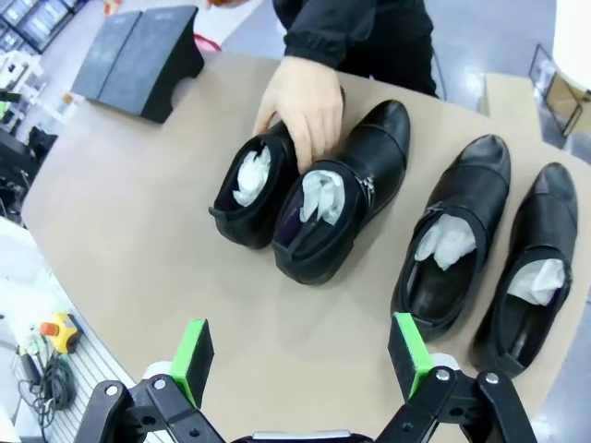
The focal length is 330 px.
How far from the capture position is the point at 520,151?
375 millimetres

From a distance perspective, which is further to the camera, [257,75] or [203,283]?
[257,75]

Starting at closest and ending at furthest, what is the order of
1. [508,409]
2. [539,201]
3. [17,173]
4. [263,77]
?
[508,409]
[539,201]
[263,77]
[17,173]

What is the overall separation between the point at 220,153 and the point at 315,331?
32.2cm

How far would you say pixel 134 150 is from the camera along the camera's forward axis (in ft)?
2.04

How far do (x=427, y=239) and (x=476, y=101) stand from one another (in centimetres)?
132.8

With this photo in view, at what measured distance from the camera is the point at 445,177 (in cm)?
36.7

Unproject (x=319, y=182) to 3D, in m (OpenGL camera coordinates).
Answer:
(0.028, 0.053, -0.383)

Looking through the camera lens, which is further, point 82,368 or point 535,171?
point 82,368

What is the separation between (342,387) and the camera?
0.36 metres

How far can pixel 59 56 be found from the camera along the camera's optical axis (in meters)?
3.23

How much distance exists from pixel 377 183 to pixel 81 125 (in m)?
0.80

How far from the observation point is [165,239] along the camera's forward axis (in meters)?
0.52

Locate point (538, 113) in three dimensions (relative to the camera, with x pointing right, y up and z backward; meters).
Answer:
(1.052, 0.498, -1.120)

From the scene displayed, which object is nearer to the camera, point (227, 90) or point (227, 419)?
point (227, 419)

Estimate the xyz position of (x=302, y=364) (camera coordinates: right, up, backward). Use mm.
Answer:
(8, -164, -385)

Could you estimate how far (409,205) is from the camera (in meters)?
0.41

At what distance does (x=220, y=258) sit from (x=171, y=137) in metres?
0.28

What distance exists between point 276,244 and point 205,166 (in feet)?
0.85

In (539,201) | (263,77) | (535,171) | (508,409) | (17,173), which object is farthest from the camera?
(17,173)

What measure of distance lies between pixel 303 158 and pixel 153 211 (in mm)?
300

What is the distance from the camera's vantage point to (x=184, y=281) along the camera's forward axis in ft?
1.57

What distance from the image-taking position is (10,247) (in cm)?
77.0
